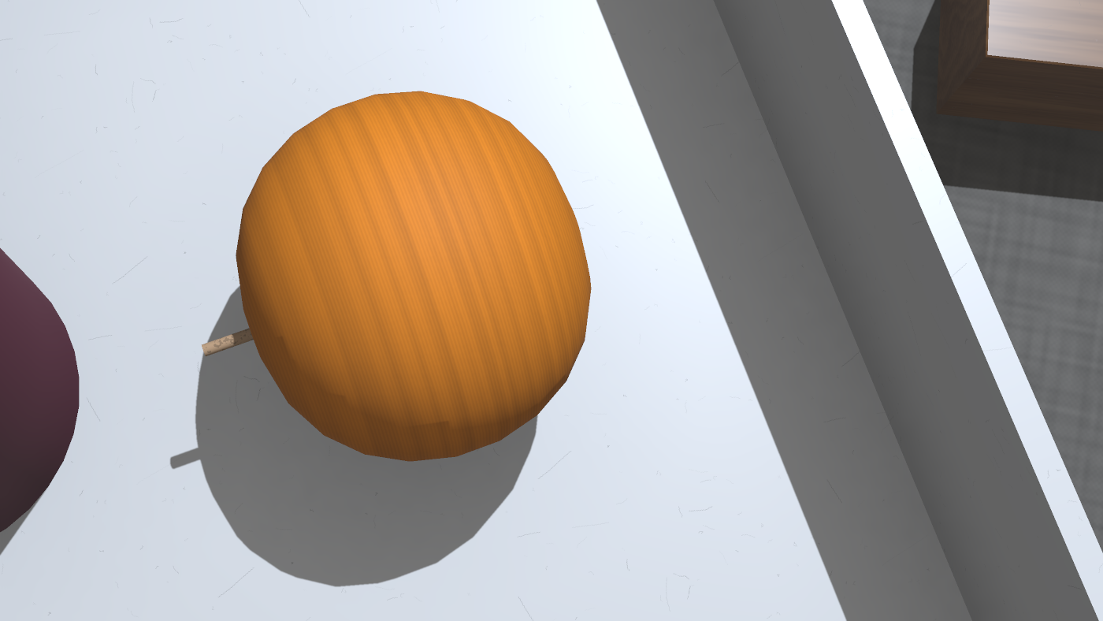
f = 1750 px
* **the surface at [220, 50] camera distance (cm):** 40.4
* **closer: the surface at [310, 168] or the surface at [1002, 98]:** surface at [310, 168]
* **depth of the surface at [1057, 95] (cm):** 39.7
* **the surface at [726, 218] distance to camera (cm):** 40.4
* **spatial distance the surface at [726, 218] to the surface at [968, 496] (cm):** 8.6
